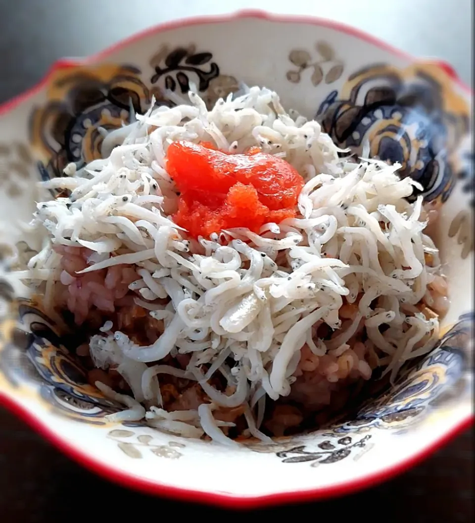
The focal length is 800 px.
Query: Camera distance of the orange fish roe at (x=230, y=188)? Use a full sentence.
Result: As far as I can tell, the orange fish roe at (x=230, y=188) is 18.6 cm from the camera.
